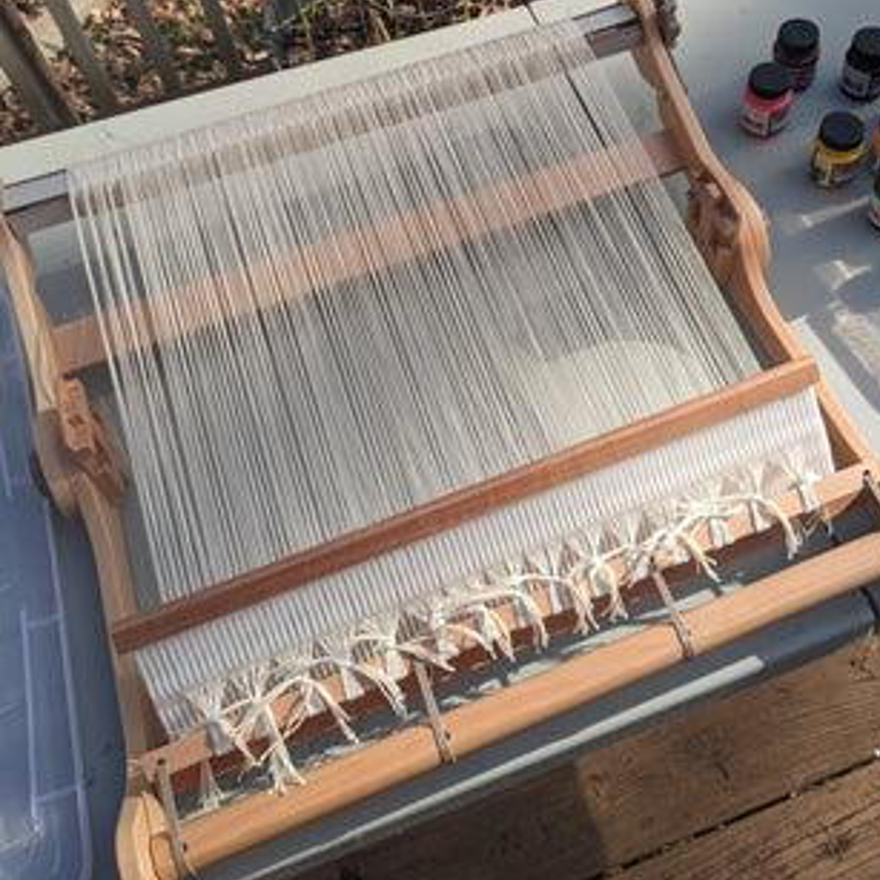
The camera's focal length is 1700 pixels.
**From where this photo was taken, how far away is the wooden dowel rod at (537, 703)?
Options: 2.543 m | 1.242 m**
1.242 m

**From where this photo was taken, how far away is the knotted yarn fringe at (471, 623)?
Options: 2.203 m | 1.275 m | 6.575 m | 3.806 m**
1.275 m

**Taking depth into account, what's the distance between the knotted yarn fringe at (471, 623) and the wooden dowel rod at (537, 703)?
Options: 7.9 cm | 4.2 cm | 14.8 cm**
7.9 cm

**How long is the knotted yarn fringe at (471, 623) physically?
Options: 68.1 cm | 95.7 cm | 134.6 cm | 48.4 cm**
48.4 cm

